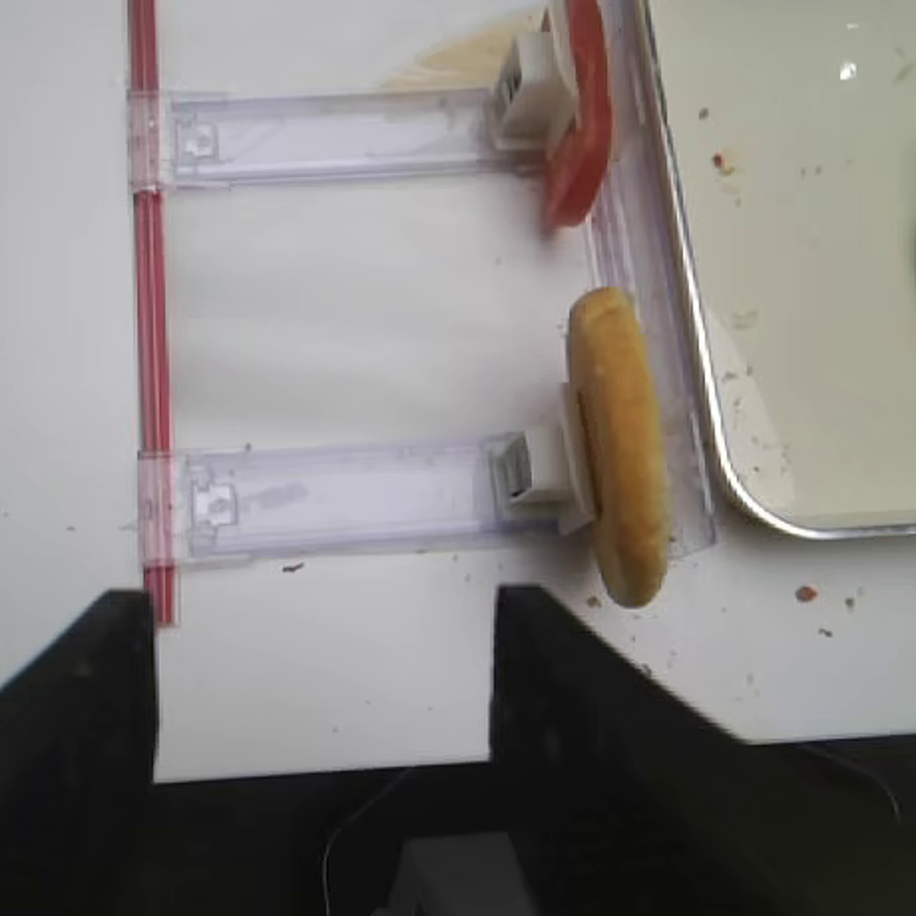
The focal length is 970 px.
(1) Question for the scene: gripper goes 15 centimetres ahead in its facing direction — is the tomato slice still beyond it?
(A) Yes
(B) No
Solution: (A)
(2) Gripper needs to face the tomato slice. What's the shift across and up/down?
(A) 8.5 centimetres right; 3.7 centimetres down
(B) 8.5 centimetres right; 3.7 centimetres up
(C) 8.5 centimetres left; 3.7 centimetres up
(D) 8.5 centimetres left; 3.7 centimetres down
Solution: (B)
